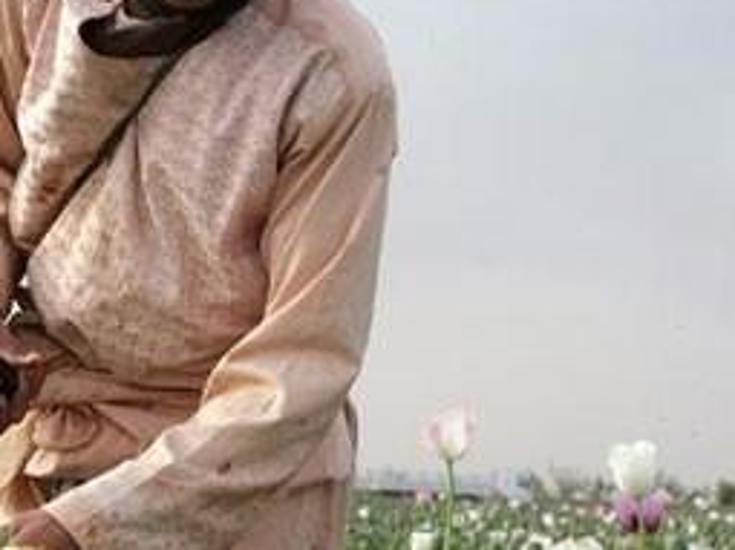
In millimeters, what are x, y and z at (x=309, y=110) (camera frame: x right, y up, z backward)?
(-80, 228, -3160)

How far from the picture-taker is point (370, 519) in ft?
29.4

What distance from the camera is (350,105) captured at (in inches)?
125

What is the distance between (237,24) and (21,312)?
0.54 meters

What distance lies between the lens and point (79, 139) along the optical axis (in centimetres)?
322

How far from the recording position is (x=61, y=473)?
10.6 feet

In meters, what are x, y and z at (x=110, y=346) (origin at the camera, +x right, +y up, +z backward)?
(-0.36, -0.10, -3.20)

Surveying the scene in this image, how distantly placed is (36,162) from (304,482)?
23.7 inches

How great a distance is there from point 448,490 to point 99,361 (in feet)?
6.99

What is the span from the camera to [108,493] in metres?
2.86

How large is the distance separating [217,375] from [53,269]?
37 cm

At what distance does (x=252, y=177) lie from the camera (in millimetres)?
3153

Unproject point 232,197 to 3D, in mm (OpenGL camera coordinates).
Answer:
(-187, 108, -3156)

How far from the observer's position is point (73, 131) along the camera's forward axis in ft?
10.5

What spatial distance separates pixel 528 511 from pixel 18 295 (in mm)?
6207

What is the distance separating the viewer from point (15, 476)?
130 inches

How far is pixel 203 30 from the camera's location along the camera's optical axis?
319 cm

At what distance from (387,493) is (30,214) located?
844cm
